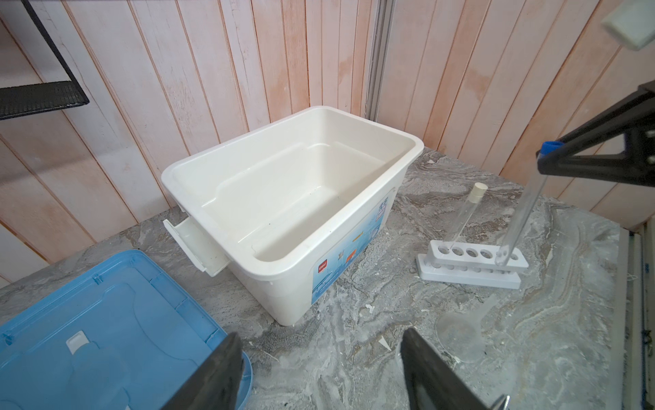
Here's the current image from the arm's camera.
The separation between the fingertips and the white bin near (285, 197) measures 41 centimetres.
The tube near (537, 180) sits 25 centimetres from the camera.
The forward offset of the blue cap from the gripper's fingertips along the gripper's pointing direction is 17 centimetres.
The tool-frame vertical offset from the gripper line to the blue cap comes out to 4 centimetres up.
Laterally, the blue cap lies away from the gripper tips by 23 centimetres to the right.
Compared with the fingertips, the tube near (537, 180) sits off to the side by 24 centimetres to the right.
